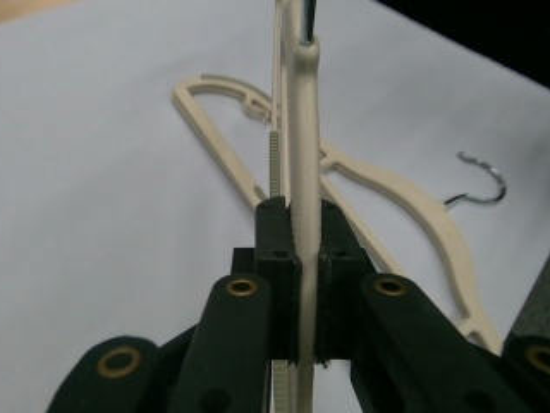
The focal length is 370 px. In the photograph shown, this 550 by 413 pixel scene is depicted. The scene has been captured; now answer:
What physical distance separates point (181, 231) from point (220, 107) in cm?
12.9

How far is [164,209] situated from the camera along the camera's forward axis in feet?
0.837

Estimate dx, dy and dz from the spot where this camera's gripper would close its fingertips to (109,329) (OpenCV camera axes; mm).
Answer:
(-98, 63, 91)

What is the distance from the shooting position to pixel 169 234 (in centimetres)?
24.4

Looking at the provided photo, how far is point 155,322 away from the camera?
210 millimetres

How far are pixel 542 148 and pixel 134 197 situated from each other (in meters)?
0.364

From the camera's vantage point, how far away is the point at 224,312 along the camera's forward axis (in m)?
0.063

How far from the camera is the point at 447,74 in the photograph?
0.407 m

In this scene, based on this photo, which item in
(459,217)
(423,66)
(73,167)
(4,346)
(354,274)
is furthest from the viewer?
(423,66)

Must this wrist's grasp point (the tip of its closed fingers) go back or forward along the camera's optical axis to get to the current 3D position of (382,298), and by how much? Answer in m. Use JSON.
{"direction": "back", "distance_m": 0.046}

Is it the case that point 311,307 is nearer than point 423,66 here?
Yes

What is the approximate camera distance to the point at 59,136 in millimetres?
276

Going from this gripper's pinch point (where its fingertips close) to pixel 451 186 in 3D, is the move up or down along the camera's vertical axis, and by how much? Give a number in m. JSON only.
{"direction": "up", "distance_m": 0.023}

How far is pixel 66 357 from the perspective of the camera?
0.630 ft

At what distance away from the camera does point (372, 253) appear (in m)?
0.261

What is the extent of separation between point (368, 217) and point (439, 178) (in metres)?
0.082

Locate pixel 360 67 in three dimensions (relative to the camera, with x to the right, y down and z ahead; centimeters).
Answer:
(8.8, -14.4, 39.0)

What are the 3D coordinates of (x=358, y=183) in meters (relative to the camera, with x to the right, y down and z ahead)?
(0.065, -0.018, 0.298)

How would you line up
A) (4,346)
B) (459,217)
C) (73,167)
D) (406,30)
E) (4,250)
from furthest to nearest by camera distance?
(406,30) → (459,217) → (73,167) → (4,250) → (4,346)

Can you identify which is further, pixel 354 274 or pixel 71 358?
pixel 71 358

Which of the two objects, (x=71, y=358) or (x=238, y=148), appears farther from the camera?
(x=238, y=148)

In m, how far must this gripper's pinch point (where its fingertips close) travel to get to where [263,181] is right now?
0.173

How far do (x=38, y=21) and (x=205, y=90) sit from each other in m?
0.191

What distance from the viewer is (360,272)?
7.7cm

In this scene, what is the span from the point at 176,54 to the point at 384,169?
0.225m

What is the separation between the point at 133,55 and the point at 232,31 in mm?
110

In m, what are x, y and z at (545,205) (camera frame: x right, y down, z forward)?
(0.222, -0.001, 0.315)
